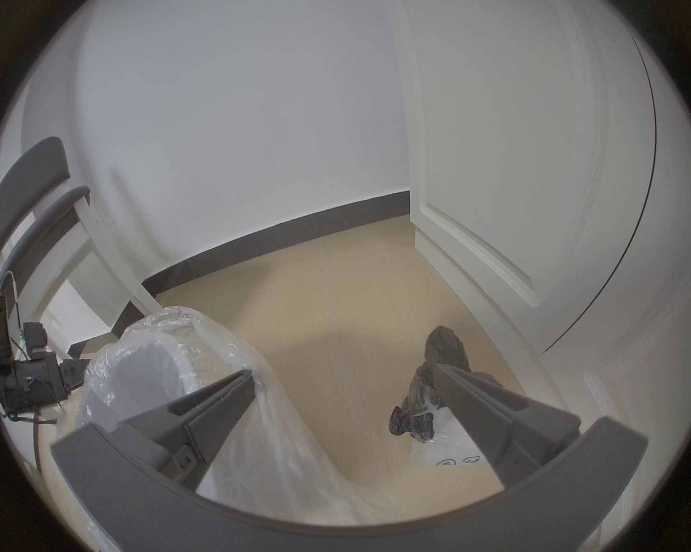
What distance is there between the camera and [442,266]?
0.387 meters

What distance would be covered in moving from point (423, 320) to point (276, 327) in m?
0.310

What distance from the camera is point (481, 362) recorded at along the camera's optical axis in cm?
25.3

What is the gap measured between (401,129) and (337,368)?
2.169 ft

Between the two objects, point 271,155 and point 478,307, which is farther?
point 271,155

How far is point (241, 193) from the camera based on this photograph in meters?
0.501

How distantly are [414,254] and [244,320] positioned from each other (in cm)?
47.8

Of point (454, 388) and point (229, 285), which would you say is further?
point (229, 285)

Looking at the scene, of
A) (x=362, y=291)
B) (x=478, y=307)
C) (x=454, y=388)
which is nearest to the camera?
(x=454, y=388)

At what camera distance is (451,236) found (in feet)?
0.986

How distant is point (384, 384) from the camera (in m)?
0.268

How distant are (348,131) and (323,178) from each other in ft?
0.529

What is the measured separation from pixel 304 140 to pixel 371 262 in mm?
400

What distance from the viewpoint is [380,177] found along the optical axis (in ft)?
1.842

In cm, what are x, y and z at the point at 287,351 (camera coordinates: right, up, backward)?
(-11.4, -14.8, -34.5)

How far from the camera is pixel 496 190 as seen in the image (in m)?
0.178

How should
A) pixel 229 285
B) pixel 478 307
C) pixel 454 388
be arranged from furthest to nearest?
pixel 229 285 > pixel 478 307 > pixel 454 388

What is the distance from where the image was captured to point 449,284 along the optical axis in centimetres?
38.2

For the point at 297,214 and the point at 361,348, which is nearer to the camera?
the point at 361,348

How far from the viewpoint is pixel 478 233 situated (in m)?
0.238

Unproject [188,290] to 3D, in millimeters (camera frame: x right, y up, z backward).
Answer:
(-609, -52, -589)

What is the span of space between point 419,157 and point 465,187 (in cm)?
13.8

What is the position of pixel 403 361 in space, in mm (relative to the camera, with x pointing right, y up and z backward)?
(97, -142, -290)
